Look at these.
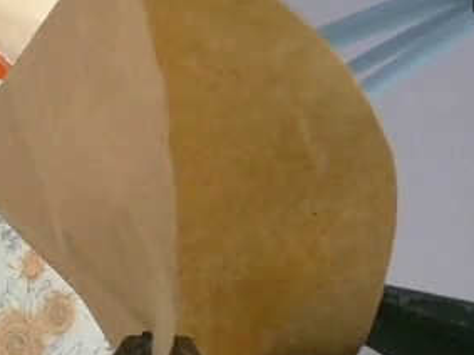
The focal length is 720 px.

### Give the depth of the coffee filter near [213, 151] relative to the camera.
12.6 centimeters

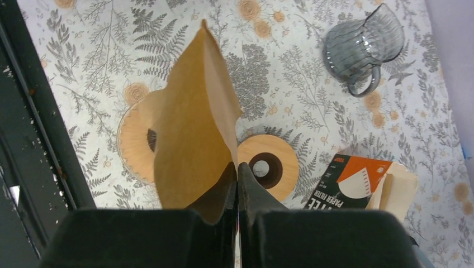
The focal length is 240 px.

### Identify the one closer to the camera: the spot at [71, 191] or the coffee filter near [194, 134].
The coffee filter near [194, 134]

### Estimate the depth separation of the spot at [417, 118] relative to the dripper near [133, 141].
19.8 centimeters

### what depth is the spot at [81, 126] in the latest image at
36.7 centimeters

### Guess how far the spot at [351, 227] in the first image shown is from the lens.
13.4 centimeters

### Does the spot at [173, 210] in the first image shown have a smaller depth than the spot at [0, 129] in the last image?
Yes

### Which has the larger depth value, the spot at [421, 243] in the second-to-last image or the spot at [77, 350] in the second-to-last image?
The spot at [421, 243] in the second-to-last image

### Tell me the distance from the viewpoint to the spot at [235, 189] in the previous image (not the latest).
12.8 centimeters

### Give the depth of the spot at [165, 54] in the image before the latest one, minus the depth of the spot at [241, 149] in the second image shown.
-27.0 centimeters

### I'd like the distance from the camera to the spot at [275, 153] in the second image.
40.2 centimeters

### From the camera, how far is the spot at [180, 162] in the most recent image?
13.7 centimeters

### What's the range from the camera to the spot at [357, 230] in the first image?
13.4 centimeters

